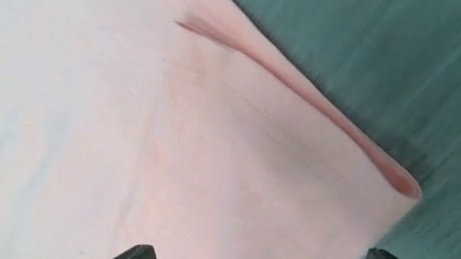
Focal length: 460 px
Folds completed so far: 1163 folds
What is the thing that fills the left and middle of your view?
A piece of pale fabric
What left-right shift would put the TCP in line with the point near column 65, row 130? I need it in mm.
123 mm to the left
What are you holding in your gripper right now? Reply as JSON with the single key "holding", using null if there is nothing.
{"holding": null}
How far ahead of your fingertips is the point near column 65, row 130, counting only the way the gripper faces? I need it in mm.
134 mm
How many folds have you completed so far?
I have completed 1163 folds so far.
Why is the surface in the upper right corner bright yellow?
It isn't yellow; the surface in the upper right corner is a dark green-teal.
